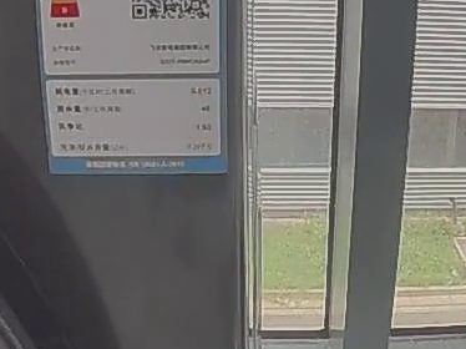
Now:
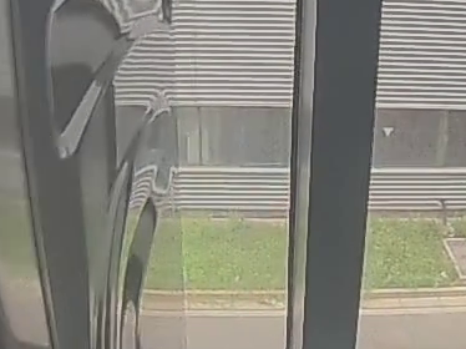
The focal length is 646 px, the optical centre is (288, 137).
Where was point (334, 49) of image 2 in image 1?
[378, 37]
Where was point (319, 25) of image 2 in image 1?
[366, 16]
